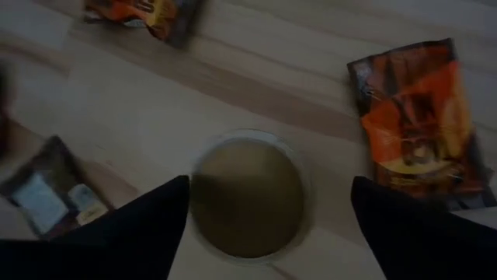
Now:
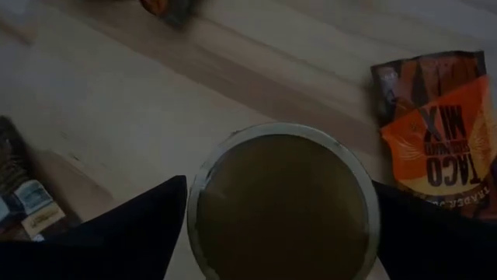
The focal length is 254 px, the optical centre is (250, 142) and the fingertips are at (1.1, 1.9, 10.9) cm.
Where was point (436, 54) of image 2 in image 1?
[406, 46]
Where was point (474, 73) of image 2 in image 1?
[443, 59]
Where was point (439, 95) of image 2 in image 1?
[408, 84]
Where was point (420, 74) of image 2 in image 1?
[391, 66]
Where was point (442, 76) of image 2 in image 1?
[411, 66]
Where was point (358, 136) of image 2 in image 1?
[341, 127]
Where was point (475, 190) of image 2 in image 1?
[448, 167]
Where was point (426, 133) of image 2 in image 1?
[400, 119]
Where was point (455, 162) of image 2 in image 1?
[427, 143]
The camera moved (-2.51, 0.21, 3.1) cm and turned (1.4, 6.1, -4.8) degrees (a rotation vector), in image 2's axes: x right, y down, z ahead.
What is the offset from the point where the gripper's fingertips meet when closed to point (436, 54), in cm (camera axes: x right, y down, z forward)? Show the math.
Same point in image 1: (406, 46)
Lens distortion: small
Corrected for the turn = (406, 46) rotated by (-1.4, -6.1, 4.8) degrees = (376, 70)
Parallax in x = 376 - 436 = -60 px
Pixels from centre = 376 - 250 = 126 px
Depth = (focal length · move right - pixels from centre · move ahead) / parallax = (254 · (-2.51) - 126 · 3.1) / (-60) = (-637.54 - 390.6) / (-60) = -1028.14 / (-60) = 17.1 cm
Right of the camera ≈ 12.7 cm
Down from the camera ≈ -6.0 cm
Offset = (right, down, depth) - fingertips = (12.7, -6.0, 17.1) - (1.1, 1.9, 10.9) = (11.6, -7.9, 6.2) cm
Between the fingers? no
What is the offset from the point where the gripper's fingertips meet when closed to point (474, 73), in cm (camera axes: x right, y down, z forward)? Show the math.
Same point in image 1: (443, 59)
Lens distortion: small
Corrected for the turn = (443, 59) rotated by (-1.4, -6.1, 4.8) degrees = (408, 85)
Parallax in x = 408 - 474 = -66 px
Pixels from centre = 408 - 250 = 158 px
Depth = (focal length · move right - pixels from centre · move ahead) / parallax = (254 · (-2.51) - 158 · 3.1) / (-66) = (-637.54 - 489.8) / (-66) = -1127.34 / (-66) = 17.1 cm
Right of the camera ≈ 15.3 cm
Down from the camera ≈ -4.7 cm
Offset = (right, down, depth) - fingertips = (15.3, -4.7, 17.1) - (1.1, 1.9, 10.9) = (14.2, -6.6, 6.2) cm
Between the fingers? no
